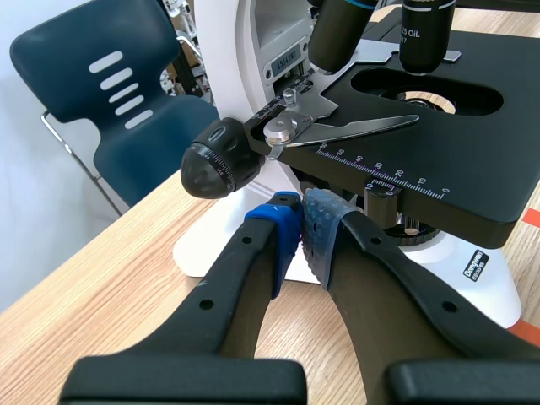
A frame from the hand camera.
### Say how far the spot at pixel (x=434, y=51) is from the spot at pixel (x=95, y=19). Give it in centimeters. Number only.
109.3

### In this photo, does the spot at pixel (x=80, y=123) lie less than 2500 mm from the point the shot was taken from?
Yep.

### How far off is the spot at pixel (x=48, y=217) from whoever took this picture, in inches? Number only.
42.3

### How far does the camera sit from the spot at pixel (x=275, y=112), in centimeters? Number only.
19.1

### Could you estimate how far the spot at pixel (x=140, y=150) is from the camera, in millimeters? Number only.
1106

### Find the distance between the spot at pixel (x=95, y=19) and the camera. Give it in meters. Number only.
0.946

